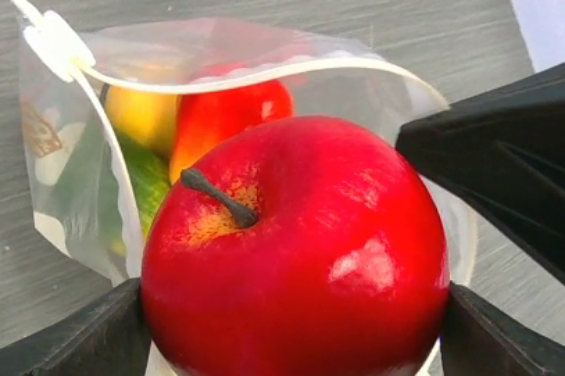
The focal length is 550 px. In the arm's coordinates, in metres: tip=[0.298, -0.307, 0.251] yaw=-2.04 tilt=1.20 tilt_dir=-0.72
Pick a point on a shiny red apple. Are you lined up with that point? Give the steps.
Shiny red apple: at (313, 246)
Spot straight below the gripper: (290, 294)
Offset right in the picture: about -0.017 m (measured in the arm's xy plane; from this camera angle, the point appears right of the landing spot)
Offset up in the picture: about 0.005 m
Picture right, in the arm's axes = (cos(yaw), sin(yaw)) = (cos(-2.04), sin(-2.04)) = (-0.452, -0.892)
Picture up, in the arm's axes = (-sin(yaw), cos(yaw)) = (0.892, -0.452)
Move = offset right * picture right + offset up * picture up = -0.017 * (-0.452, -0.892) + 0.005 * (0.892, -0.452) = (0.012, 0.013) m
New position = tip + move = (0.298, -0.307) + (0.012, 0.013) = (0.310, -0.294) m
Length of the move = sqrt(0.012^2 + 0.013^2) = 0.018 m
Lined up (within 0.02 m)? 0.018 < 0.02, so yes
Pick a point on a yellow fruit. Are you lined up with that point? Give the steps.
Yellow fruit: at (143, 114)
Spot straight below the gripper: (290, 294)
Offset right in the picture: about 0.001 m
Offset up in the picture: about 0.125 m
Picture right, in the arm's axes = (cos(yaw), sin(yaw)) = (cos(-2.04), sin(-2.04)) = (-0.452, -0.892)
Picture up, in the arm's axes = (-sin(yaw), cos(yaw)) = (0.892, -0.452)
Move = offset right * picture right + offset up * picture up = 0.001 * (-0.452, -0.892) + 0.125 * (0.892, -0.452) = (0.111, -0.057) m
New position = tip + move = (0.298, -0.307) + (0.111, -0.057) = (0.409, -0.364) m
Length of the move = sqrt(0.111^2 + (-0.057)^2) = 0.125 m
Lined up (within 0.02 m)? 0.125 >= 0.02, so no
